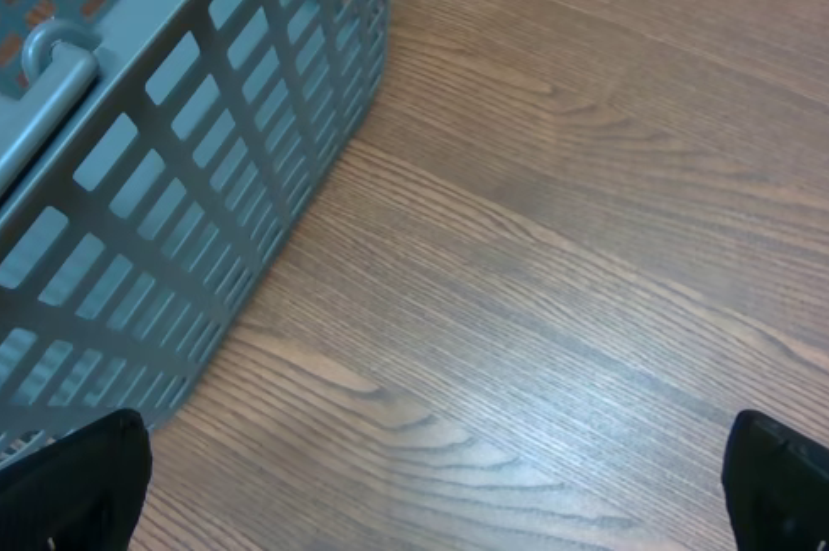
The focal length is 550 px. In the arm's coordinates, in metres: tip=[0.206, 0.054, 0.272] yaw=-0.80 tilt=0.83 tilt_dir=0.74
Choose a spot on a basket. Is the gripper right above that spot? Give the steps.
Basket: pixel (95, 218)
Where the gripper would land: (411, 457)
Offset right in the image ≈ -0.106 m
Offset up in the image ≈ 0.070 m
Image right, in the arm's axes = (cos(yaw), sin(yaw)) = (cos(-0.80), sin(-0.80)) = (0.697, -0.717)
Image up, in the arm's axes = (-sin(yaw), cos(yaw)) = (0.717, 0.697)
Move = offset right × image right + offset up × image up = -0.106 × (0.697, -0.717) + 0.070 × (0.717, 0.697) = (-0.024, 0.125) m
Target = tip + move = (0.206, 0.054) + (-0.024, 0.125) = (0.182, 0.179) m
Length of the move = √((-0.024)² + 0.125²) = 0.127 m
Lined up (within 0.02 m)? 0.127 ≥ 0.02, so no
